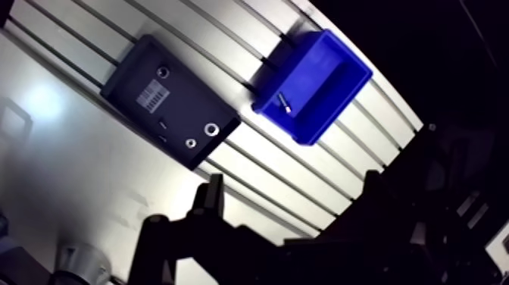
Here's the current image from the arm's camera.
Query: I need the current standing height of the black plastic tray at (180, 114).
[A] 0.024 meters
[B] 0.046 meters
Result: A
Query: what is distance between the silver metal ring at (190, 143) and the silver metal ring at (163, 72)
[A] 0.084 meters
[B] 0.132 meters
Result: B
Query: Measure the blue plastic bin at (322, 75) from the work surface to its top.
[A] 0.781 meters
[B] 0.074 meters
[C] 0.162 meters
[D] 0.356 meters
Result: B
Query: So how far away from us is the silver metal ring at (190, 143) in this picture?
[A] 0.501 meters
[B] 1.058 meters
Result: A
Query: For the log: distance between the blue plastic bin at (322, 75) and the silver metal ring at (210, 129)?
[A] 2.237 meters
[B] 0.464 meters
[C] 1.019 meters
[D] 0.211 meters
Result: D
